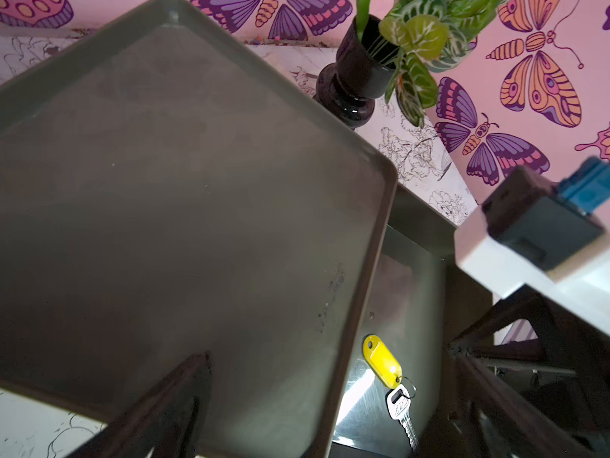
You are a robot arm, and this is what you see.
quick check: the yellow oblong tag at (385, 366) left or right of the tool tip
right
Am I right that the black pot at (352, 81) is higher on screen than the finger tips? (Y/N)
Y
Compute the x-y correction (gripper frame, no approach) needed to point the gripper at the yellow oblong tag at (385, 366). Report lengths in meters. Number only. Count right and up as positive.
0.045, -0.117
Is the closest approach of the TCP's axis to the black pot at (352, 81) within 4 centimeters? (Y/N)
N
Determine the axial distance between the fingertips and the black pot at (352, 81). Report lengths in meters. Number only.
0.344
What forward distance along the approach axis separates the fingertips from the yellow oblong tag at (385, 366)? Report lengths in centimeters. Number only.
8.5
